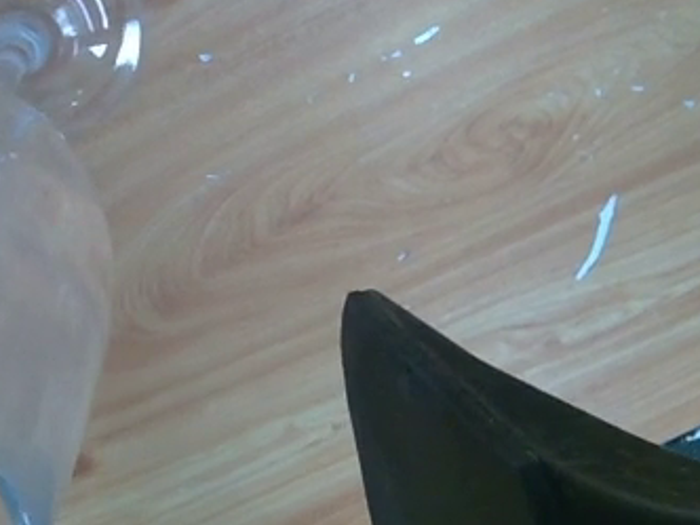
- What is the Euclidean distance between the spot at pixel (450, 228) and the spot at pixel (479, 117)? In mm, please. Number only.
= 41
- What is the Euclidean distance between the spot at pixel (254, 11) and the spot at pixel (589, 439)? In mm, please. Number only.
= 205
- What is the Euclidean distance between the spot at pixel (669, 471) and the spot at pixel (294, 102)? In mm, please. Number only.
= 219
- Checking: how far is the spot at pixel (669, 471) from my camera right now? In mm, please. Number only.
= 83
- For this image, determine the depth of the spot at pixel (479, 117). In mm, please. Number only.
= 311
